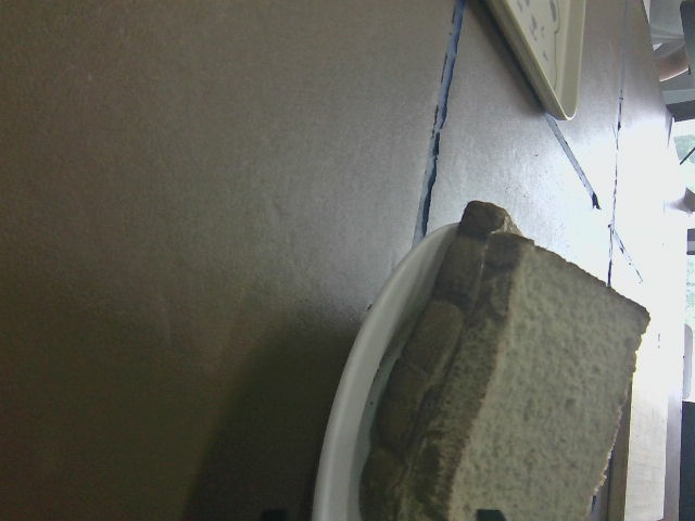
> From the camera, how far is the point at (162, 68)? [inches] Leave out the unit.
5.4
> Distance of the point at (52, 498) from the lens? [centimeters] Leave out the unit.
11.5
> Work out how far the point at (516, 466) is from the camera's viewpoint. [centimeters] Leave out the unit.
17.4
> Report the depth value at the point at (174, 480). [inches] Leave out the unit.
5.5
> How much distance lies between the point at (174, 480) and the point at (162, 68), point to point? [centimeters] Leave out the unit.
11.3
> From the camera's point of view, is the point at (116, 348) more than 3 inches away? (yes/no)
yes
